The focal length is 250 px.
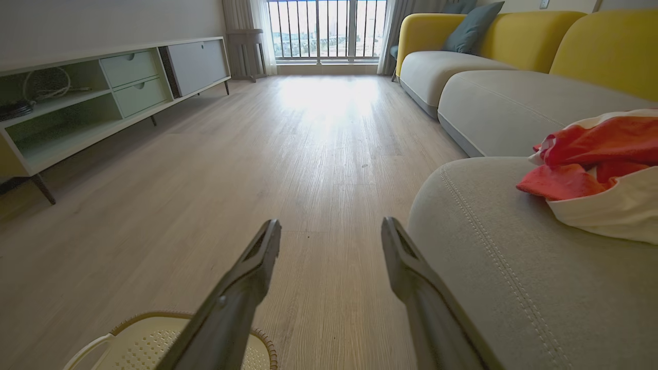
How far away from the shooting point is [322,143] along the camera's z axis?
1.454 meters

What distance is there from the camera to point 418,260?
85mm

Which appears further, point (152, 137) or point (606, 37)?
point (152, 137)

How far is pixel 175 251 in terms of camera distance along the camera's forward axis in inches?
30.53

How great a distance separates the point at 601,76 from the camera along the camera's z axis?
104.1cm

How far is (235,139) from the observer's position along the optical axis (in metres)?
1.538

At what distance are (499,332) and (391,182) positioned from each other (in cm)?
83.6

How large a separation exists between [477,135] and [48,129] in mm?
2084

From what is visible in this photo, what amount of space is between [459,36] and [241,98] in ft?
6.525

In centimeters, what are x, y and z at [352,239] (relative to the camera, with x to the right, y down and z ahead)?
(7.5, 17.1, 79.4)

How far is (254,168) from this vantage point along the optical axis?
47.81 inches

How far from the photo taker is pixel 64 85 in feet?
3.686

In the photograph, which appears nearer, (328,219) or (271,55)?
(328,219)

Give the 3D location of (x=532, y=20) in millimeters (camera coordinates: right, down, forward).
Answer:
(1206, -970, 1450)

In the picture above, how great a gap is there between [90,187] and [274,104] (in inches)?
56.46

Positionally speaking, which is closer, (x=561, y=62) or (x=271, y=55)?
(x=561, y=62)

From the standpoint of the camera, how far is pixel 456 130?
1.254 meters
